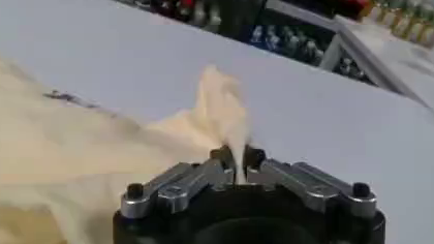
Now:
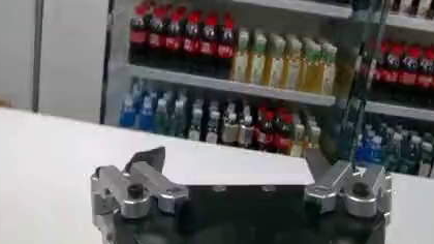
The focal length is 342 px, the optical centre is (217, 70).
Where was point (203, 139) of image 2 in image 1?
hidden
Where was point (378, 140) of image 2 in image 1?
[276, 39]
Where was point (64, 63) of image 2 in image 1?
out of view
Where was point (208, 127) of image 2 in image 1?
out of view
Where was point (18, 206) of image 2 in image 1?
out of view
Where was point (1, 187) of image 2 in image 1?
out of view
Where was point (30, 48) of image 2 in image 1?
out of view
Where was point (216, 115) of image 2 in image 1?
out of view
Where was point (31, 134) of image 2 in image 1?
out of view
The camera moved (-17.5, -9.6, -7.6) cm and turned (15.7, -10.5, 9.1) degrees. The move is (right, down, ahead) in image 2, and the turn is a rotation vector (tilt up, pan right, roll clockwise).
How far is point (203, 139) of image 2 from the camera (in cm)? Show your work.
In image 1: hidden, so can't triangulate
Depth ≈ 147.1 cm
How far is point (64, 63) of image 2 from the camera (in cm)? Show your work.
In image 1: out of view, so can't triangulate
Depth ≈ 204.0 cm
